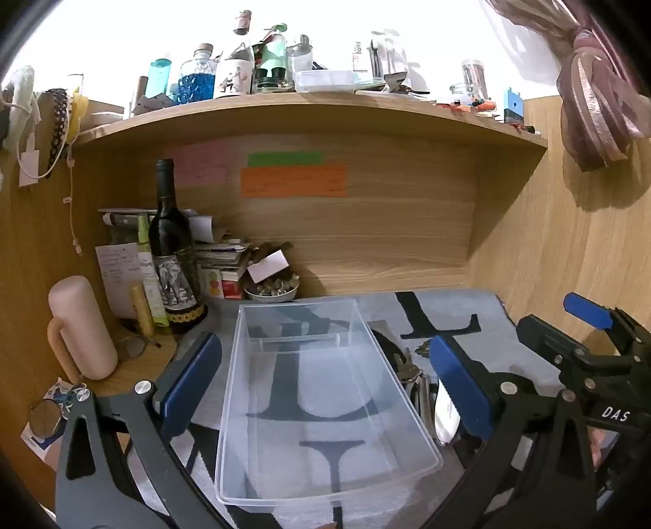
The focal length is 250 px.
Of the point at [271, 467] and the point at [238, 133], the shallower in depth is the point at [271, 467].
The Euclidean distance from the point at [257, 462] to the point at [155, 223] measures 32.7 centimetres.
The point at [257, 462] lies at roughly 18.3 centimetres from the camera.
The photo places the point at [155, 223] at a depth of 29.2 centimetres.
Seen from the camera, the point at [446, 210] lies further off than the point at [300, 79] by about 30.7 centimetres.
